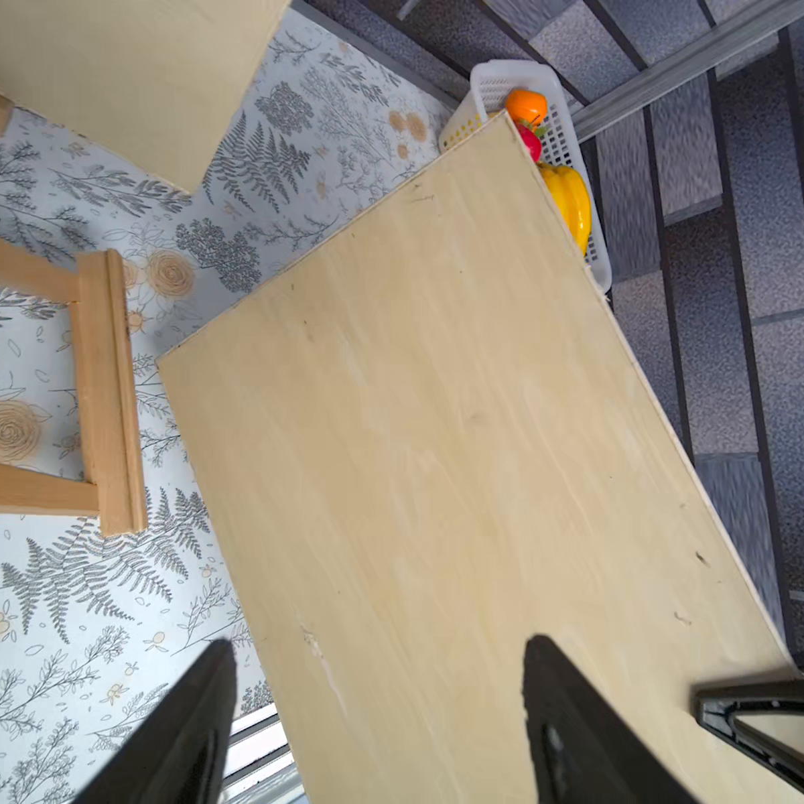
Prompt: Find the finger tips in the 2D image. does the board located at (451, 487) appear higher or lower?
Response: Higher.

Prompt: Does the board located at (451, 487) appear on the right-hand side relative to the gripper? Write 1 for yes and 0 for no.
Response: 1

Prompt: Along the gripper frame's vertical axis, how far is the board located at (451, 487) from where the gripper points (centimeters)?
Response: 8.0 cm down.

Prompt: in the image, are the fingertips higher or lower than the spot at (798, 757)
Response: Higher.

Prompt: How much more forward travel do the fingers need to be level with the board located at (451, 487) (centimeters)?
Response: 16.0 cm.

